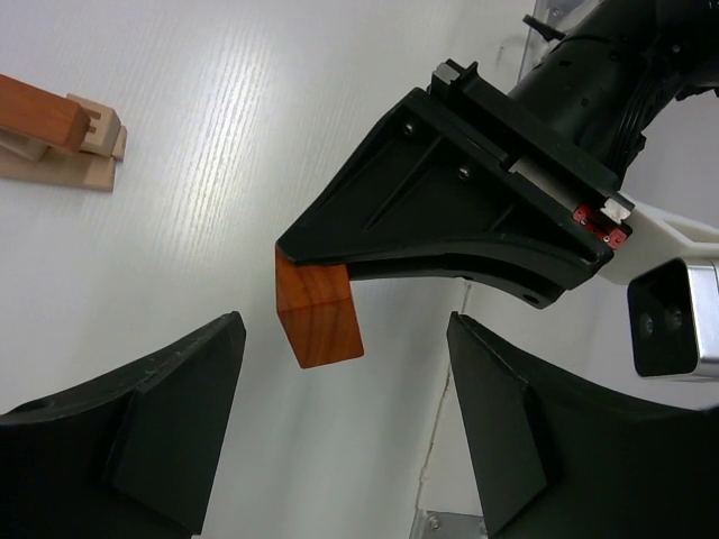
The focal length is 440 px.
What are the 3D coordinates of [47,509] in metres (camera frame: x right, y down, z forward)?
(-0.045, 0.034, 0.062)

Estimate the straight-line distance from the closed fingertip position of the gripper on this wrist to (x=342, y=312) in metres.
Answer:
0.029

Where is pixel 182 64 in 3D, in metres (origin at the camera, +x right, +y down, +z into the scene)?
(-0.150, -0.171, 0.362)

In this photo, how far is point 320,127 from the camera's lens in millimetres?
401

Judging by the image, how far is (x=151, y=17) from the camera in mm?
355

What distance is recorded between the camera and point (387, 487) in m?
0.418

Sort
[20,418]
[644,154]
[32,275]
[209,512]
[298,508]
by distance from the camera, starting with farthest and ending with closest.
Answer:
[644,154] > [298,508] > [209,512] > [32,275] > [20,418]

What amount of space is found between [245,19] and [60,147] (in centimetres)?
19.6

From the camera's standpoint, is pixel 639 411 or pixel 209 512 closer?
pixel 639 411

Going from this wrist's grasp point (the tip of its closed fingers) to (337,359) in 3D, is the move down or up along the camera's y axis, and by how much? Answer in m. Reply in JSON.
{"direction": "down", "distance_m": 0.022}

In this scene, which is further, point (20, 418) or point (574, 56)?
point (574, 56)

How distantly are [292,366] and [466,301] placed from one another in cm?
18.5

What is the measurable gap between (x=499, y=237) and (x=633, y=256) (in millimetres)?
60

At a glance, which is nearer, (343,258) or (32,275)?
(343,258)

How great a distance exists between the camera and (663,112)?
0.539 m

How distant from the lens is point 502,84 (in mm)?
468

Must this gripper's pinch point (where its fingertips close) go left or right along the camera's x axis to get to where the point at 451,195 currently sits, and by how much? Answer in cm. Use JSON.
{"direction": "right", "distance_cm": 4.2}

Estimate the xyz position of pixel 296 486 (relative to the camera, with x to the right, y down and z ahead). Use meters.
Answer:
(-0.060, 0.193, 0.389)

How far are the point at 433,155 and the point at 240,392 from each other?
0.282m

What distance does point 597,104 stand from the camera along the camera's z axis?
17.9 centimetres

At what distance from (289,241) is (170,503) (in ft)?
0.358

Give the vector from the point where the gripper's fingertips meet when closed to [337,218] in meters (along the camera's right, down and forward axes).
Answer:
(-0.004, -0.040, 0.034)

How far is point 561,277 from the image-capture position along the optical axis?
0.561 feet

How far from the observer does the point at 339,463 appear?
1.321ft

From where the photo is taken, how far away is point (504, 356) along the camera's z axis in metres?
0.102

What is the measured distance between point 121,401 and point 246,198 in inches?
12.52

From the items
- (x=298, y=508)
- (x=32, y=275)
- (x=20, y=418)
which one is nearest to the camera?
(x=20, y=418)
